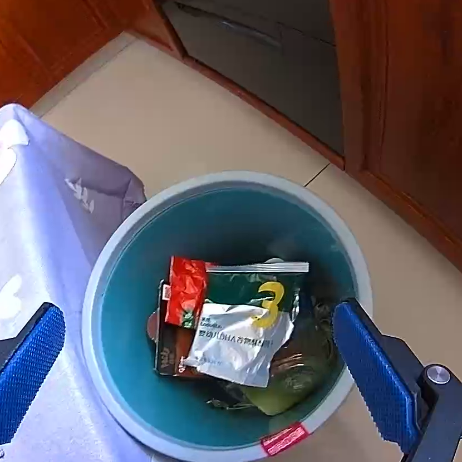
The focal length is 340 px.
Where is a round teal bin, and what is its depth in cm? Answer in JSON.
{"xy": [233, 217], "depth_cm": 33.0}
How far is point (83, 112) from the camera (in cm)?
120.1
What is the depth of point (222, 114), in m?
0.927
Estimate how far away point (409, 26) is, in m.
0.262
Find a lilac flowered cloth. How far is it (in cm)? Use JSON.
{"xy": [10, 227], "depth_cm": 29.5}
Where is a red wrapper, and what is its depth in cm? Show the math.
Position in the image: (187, 273)
Edges: (170, 291), (204, 294)
Apparent size = √((204 - 170)² + (294 - 291)²) = 34 px
Physical size ≈ 3.6 cm
Depth = focal length × physical size / apparent size = 340 × 3.6 / 34 = 36.0 cm
